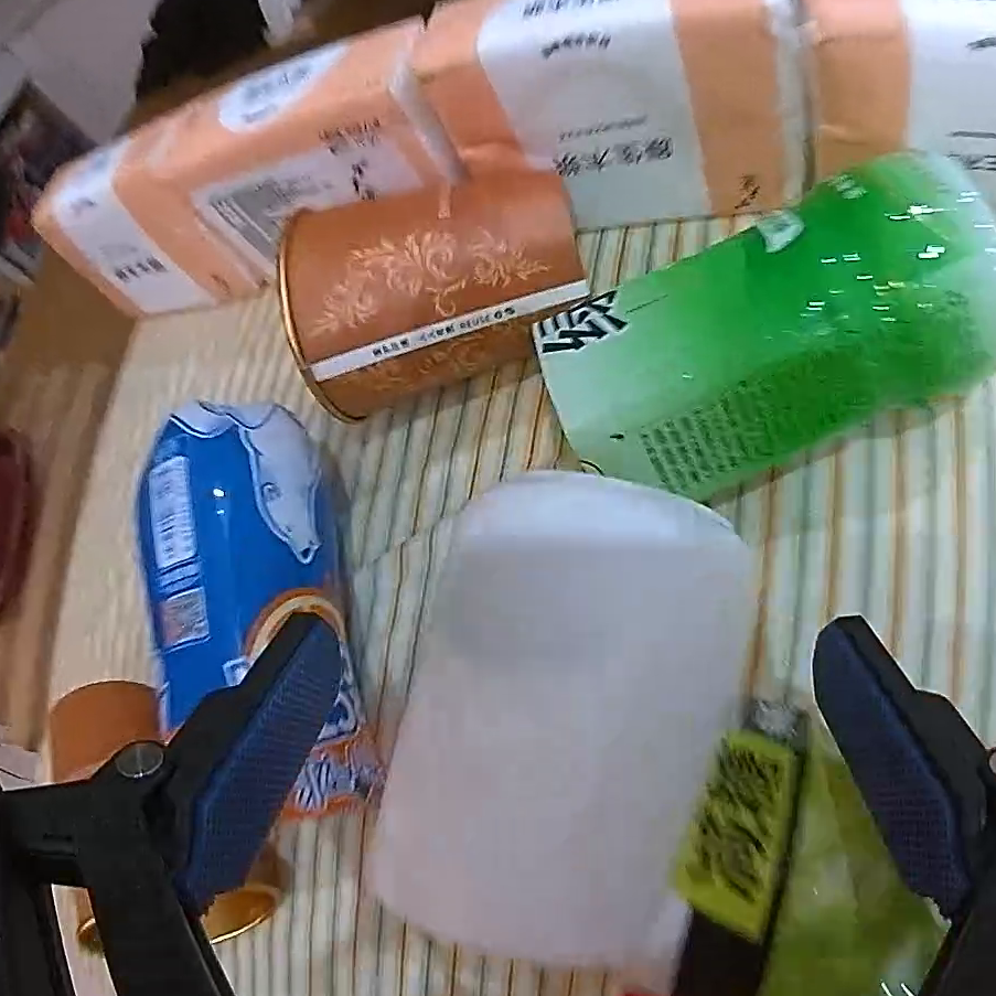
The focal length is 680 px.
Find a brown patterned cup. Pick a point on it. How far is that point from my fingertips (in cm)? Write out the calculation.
Where the fingertips would meet: pixel (578, 622), depth ≈ 12.9 cm
Brown patterned cup: pixel (428, 300), depth ≈ 18.3 cm
Forward = object depth − fingertip depth = 18.3 − 12.9 = 5.4 cm
Right of the fingertips ≈ -4.1 cm
Down from the fingertips ≈ -7.4 cm
Distance = √(forward² + right² + down²) = √(5.4² + (-4.1)² + (-7.4)²) = 10.0 cm
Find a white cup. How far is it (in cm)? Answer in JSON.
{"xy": [571, 708], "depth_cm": 11.6}
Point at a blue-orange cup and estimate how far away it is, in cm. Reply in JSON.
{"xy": [241, 543], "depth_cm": 16.8}
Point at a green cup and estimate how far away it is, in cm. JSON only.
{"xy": [781, 322], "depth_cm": 14.5}
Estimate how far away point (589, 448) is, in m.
0.152
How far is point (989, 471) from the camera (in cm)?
17.3
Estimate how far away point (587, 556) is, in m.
0.126
